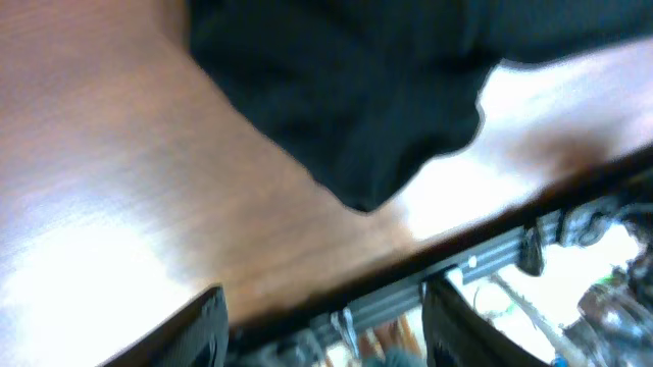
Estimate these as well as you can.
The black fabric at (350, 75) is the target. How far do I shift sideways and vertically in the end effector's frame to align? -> Right: 0.7 in / up: 1.5 in.
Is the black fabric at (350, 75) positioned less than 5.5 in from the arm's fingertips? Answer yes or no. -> No.
